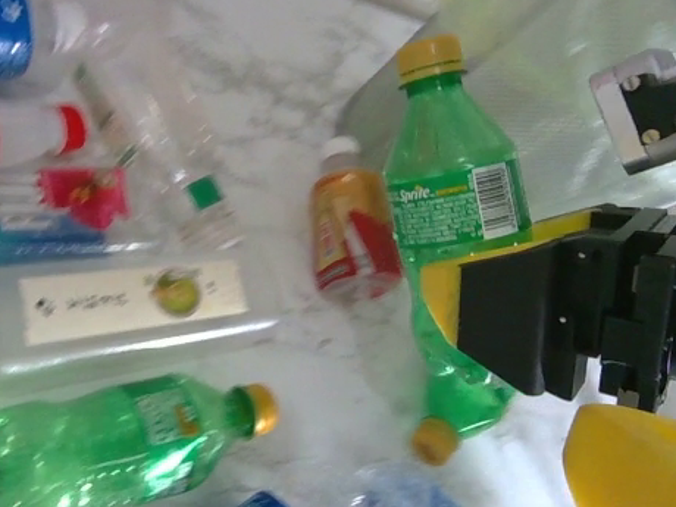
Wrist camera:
Prompt: The green bottle at (141, 441) is how far from the camera?
Response: approx. 27.4 cm

Prompt: Longest visible extent of the gold cap at (428, 56)?
Response: approx. 2.8 cm

Prompt: How far is the green bottle at (141, 441) from the gold cap at (428, 56)?
Response: approx. 22.3 cm

Prompt: How wide is the gold cap at (428, 56) where the fingers would close on it?
Response: approx. 1.7 cm

